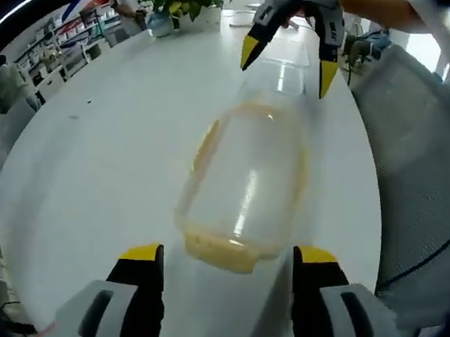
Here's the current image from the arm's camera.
1. Determine whether the container at (237, 207) is narrower than 3 inches. Yes or no?
No.
2. From this vantage point, how far off is the container at (237, 207)? Reply in plain English.
6.5 inches or so.
